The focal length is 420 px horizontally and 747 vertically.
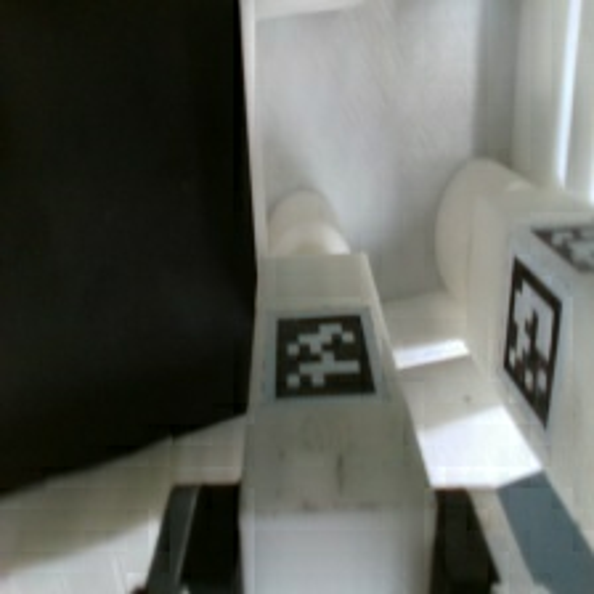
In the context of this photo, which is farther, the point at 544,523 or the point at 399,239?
the point at 544,523

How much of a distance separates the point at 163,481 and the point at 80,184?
0.210 ft

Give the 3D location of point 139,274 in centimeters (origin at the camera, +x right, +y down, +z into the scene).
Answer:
(-5.8, -0.4, 15.2)

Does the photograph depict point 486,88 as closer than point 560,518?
Yes

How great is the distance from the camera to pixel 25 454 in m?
0.159

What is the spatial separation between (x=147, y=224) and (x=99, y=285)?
0.071ft

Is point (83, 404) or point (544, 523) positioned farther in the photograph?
point (544, 523)

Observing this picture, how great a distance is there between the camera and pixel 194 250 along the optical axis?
15.2 centimetres

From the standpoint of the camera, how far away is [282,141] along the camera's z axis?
0.148 m

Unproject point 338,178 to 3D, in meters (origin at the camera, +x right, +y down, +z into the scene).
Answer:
(0.013, -0.023, 0.152)

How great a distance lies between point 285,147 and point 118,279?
0.066 meters

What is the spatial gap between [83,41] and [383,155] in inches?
4.05

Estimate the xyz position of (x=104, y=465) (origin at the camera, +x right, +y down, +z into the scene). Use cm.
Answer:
(-7.5, 3.7, 16.0)

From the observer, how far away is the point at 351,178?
15.3 centimetres

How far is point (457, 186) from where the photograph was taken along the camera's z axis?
15.7 centimetres

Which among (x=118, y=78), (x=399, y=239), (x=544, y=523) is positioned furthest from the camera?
(x=544, y=523)

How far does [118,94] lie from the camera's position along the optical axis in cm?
14.0

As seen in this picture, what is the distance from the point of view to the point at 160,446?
0.523 ft

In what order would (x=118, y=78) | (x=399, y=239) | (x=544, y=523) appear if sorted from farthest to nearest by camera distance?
(x=544, y=523), (x=399, y=239), (x=118, y=78)

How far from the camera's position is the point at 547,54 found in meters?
0.151

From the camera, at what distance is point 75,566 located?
0.134 meters
